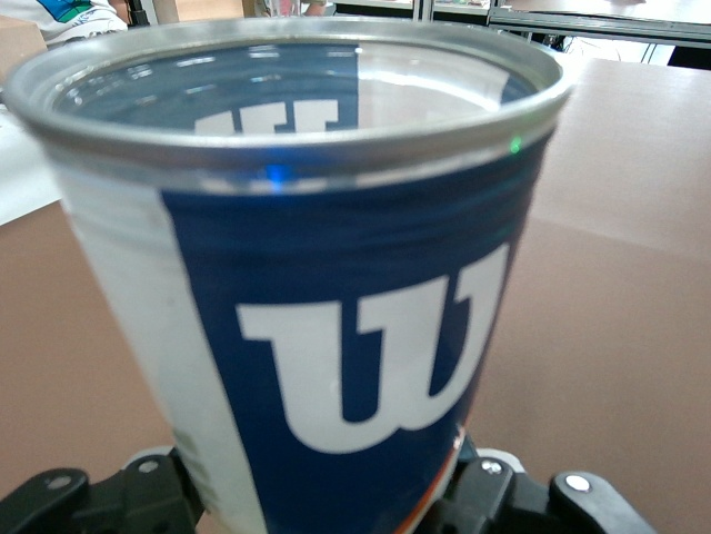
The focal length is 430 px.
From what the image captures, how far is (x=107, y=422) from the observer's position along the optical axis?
0.806 feet

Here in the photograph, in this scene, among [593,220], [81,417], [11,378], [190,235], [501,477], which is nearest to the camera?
[190,235]

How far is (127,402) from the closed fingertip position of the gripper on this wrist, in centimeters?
15.9

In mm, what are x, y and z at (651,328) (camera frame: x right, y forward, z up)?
(210, 307, -41)

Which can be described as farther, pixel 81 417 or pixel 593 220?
pixel 593 220

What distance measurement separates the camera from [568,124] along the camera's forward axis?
64.2 cm

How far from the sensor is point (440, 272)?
0.068m

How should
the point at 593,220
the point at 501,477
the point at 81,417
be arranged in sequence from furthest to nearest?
the point at 593,220 > the point at 81,417 > the point at 501,477

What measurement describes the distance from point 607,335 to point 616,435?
0.271ft

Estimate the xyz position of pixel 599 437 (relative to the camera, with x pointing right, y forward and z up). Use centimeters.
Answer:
(13.5, 24.0, -9.3)

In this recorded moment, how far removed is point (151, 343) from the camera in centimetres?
7.3

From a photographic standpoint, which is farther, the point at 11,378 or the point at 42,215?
the point at 42,215

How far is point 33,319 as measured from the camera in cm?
31.0

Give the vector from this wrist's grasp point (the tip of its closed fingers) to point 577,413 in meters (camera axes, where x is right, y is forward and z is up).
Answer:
(0.139, 0.088, -0.021)

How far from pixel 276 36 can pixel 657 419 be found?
28.1cm

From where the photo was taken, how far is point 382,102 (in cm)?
12.8

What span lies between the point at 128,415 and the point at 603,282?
0.357 meters

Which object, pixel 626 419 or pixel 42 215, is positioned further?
pixel 42 215

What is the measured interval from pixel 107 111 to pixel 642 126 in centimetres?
74.4

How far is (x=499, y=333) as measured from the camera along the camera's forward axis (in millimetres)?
303

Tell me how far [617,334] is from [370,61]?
273mm

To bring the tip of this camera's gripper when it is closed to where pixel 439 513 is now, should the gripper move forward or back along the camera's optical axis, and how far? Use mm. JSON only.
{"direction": "back", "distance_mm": 77}

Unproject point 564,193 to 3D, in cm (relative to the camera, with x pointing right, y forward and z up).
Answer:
(22.5, 46.9, 8.6)

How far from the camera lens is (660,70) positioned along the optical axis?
89.7cm

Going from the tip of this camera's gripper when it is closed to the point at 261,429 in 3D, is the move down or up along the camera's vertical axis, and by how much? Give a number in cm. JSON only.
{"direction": "up", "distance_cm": 3.4}

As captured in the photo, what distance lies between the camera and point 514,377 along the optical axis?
27.2 centimetres

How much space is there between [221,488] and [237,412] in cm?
3.2
